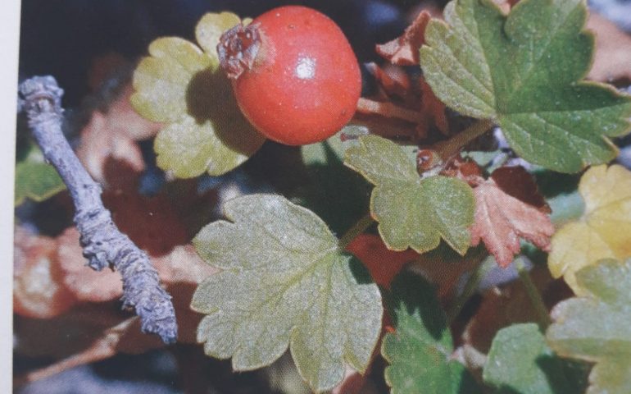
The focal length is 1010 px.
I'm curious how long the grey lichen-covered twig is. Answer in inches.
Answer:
around 0.8 inches
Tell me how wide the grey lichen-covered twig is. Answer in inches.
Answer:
around 0.1 inches
